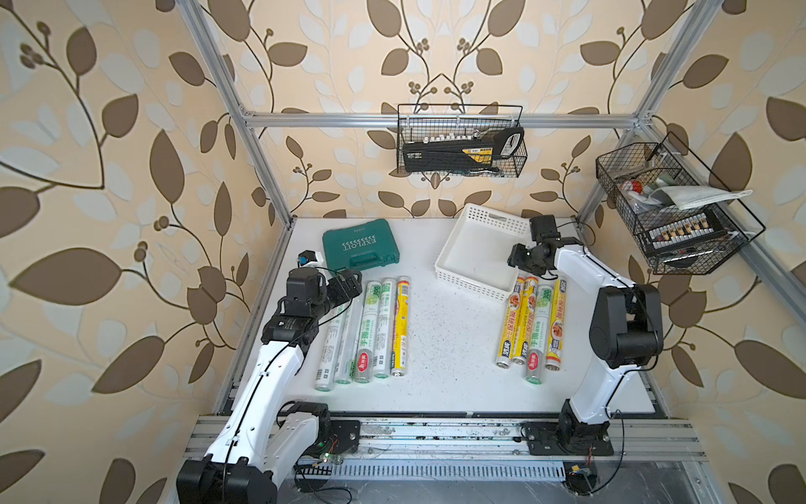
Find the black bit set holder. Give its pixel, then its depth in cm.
(707, 224), 66.0 cm
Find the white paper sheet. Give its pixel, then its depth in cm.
(684, 196), 64.8 cm
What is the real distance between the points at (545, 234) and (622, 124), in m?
0.48
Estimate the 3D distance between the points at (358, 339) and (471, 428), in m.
0.37
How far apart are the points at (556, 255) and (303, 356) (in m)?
0.56
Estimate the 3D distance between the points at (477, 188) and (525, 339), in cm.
55.8
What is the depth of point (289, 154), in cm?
104.0
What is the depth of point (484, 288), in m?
0.97
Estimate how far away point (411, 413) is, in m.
0.81
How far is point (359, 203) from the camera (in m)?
1.21
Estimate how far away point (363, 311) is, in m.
0.94
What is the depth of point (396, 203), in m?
1.21
